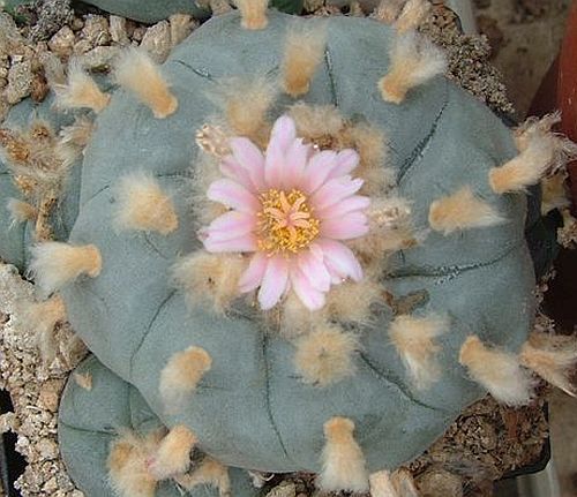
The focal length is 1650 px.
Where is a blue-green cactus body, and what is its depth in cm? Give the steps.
Location: (253, 353)
Edge pixels: (73, 242), (530, 266)
Apparent span = √((530 − 73)² + (266 − 242)²) = 458 px
True span ≈ 6.5 cm
Depth = focal length × true span / apparent span = 1650 × 6.5 / 458 = 23.4 cm
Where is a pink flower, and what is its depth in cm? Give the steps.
Location: (287, 217)
Edge pixels: (276, 122), (315, 307)
Apparent span = √((315 − 276)² + (307 − 122)²) = 189 px
True span ≈ 2.5 cm
Depth = focal length × true span / apparent span = 1650 × 2.5 / 189 = 21.8 cm
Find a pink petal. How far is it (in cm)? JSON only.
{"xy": [278, 151], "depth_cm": 21.5}
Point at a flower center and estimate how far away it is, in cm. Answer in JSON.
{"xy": [285, 221], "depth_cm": 21.5}
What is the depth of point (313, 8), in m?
0.31
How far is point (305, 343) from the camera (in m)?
0.22
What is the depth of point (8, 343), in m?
0.31
